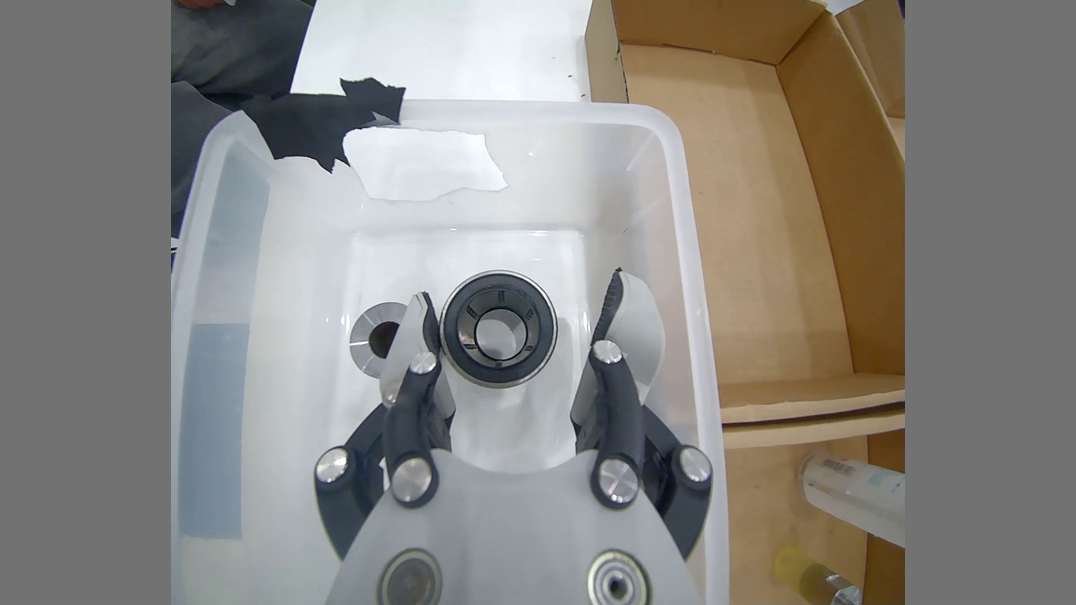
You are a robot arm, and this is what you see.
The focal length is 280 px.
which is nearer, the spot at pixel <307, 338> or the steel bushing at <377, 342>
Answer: steel bushing at <377, 342>
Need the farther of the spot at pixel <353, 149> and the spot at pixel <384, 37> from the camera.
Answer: spot at pixel <384, 37>
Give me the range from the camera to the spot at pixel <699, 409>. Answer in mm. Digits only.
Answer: 93
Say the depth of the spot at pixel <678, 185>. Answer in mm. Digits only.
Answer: 110
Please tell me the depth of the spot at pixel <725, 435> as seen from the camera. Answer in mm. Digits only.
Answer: 116
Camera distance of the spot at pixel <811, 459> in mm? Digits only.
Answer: 175
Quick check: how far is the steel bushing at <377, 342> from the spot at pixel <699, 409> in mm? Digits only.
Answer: 144
